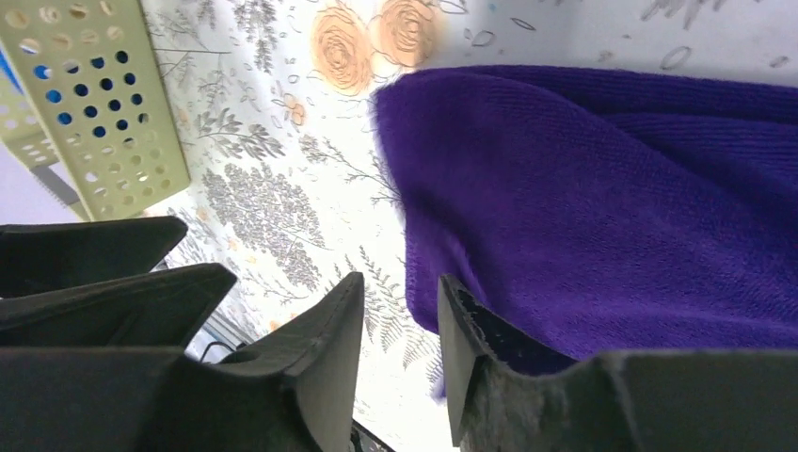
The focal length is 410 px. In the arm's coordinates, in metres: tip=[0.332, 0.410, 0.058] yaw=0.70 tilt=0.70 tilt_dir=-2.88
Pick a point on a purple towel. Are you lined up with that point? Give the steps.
Purple towel: at (597, 184)
Spot straight below the gripper: (466, 221)
Offset right in the image ≈ 0.047 m
Offset up in the image ≈ 0.035 m
Image right, in the arm's axes = (cos(yaw), sin(yaw)) = (cos(0.70), sin(0.70)) = (0.765, 0.644)
Image up, in the arm's axes = (-sin(yaw), cos(yaw)) = (-0.644, 0.765)
Move = offset right · image right + offset up · image up = 0.047 · (0.765, 0.644) + 0.035 · (-0.644, 0.765) = (0.013, 0.057) m
Goal = tip + move = (0.332, 0.410) + (0.013, 0.057) = (0.345, 0.467) m
Distance to move = √(0.013² + 0.057²) = 0.058 m
Lined up (within 0.02 m)? 0.058 ≥ 0.02, so no
